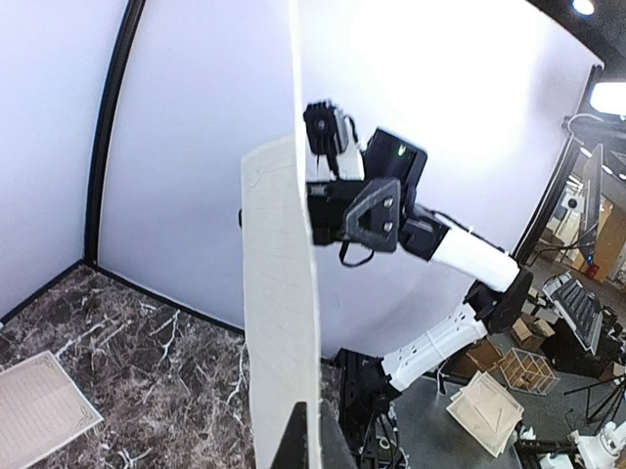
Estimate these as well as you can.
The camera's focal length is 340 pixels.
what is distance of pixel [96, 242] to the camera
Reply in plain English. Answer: 79.3 centimeters.
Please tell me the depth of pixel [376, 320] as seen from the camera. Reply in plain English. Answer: 78.9 centimeters.
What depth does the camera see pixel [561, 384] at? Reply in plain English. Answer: It's roughly 234.8 centimeters from the lens.
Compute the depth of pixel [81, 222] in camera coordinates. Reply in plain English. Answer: It's roughly 73.2 centimeters from the lens.
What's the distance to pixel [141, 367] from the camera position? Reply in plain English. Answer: The depth is 55.6 centimeters.
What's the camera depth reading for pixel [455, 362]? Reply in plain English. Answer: It's about 78.4 centimeters away.
